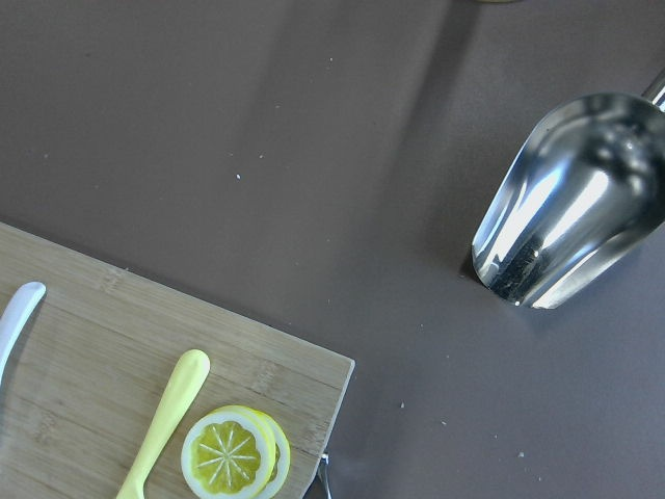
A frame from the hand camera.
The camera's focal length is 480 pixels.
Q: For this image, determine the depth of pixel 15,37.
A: I'd estimate 42.2 cm.
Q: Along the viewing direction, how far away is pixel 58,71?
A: 40.9 cm from the camera.
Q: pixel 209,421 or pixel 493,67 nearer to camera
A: It's pixel 209,421.
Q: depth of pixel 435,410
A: The camera is 31.9 cm from pixel 435,410.
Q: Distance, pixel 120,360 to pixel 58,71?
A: Just about 25.6 cm.
